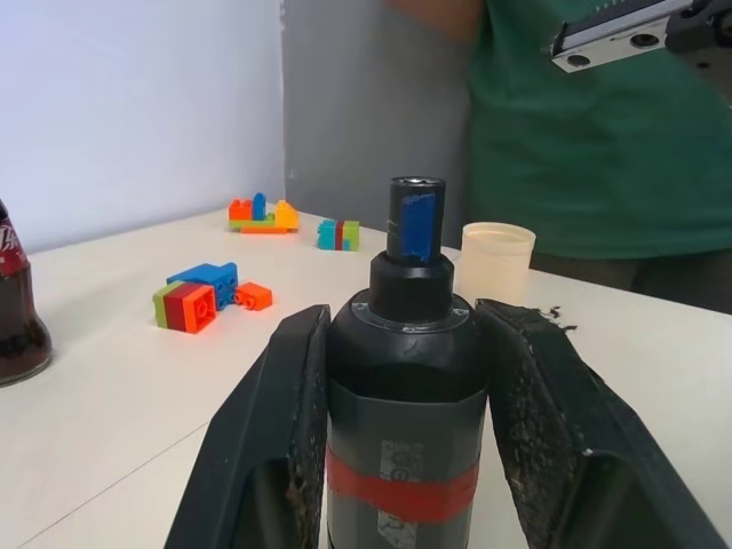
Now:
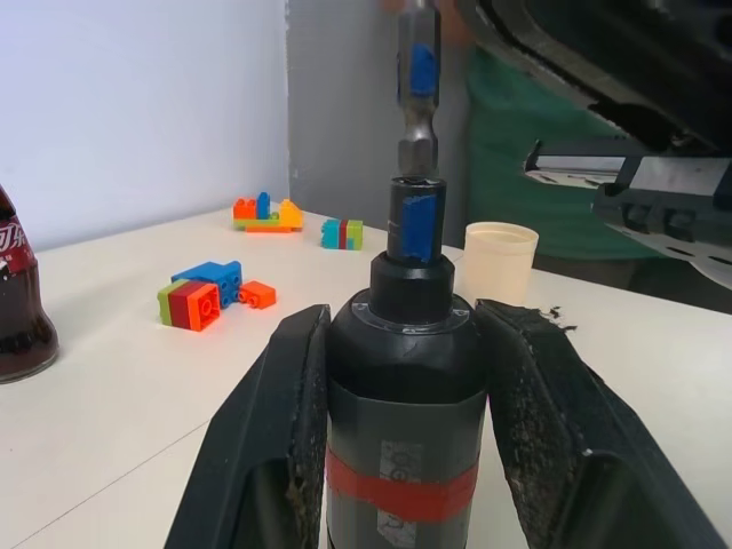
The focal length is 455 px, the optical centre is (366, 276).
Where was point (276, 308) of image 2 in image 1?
[272, 309]
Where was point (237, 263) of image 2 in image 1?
[233, 265]
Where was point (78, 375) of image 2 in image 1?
[72, 379]
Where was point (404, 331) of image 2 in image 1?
moved
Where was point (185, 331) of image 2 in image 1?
[181, 333]
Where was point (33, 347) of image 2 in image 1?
[26, 350]
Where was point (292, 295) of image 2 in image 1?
[288, 297]
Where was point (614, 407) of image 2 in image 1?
on the gripper
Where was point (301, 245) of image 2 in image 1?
[297, 246]
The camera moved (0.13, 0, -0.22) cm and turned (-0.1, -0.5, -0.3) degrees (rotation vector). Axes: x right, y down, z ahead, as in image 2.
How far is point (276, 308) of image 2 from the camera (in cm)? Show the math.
Match in image 1: (272, 309)
Lens distortion: small
Corrected for the turn = (272, 309) rotated by (0.1, 0.5, 0.3) degrees = (276, 308)
Parallax in x = 276 − 276 = 0 px, too small to triangulate
Depth ≈ 44.2 cm
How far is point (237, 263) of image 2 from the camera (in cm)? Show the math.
Match in image 1: (233, 265)
Lens distortion: small
Corrected for the turn = (233, 265) rotated by (0.1, 0.5, 0.3) degrees = (237, 264)
Parallax in y = 264 − 263 = 1 px, too small to triangulate
Depth ≈ 46.1 cm
